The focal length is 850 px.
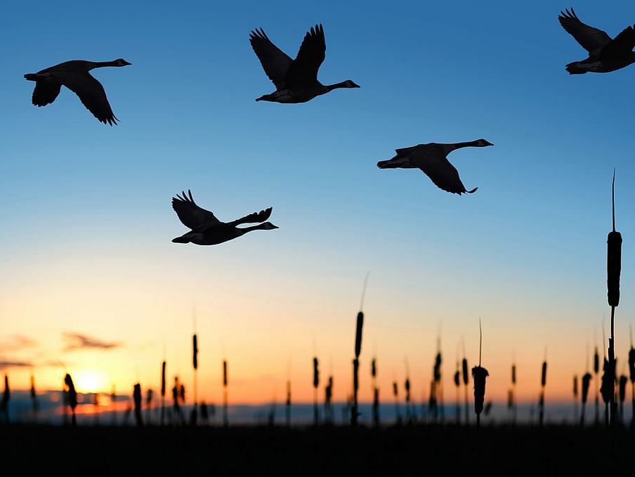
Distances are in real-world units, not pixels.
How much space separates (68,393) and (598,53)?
24.4ft

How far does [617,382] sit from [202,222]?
6411 mm

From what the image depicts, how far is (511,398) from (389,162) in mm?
11213

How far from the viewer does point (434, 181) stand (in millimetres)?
10493

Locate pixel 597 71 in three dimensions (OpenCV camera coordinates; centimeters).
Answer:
(342, -204, 1040)

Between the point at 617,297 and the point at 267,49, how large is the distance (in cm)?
726

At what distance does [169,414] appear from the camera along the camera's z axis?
16424 mm

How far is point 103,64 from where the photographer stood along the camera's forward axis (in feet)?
37.0

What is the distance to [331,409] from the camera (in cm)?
1776

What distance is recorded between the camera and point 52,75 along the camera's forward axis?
1089 cm

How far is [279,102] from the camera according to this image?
31.6 ft

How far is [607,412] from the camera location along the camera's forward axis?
7.61 meters

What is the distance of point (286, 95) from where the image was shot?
977 centimetres

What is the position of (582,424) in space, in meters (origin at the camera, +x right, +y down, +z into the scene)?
(4.81, 3.37, 15.45)

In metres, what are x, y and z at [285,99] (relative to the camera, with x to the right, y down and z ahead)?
(-0.36, -1.57, 9.68)

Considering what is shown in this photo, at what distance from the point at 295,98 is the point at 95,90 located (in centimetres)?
288

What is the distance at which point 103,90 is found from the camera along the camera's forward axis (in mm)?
11071

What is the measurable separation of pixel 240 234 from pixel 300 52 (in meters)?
2.13
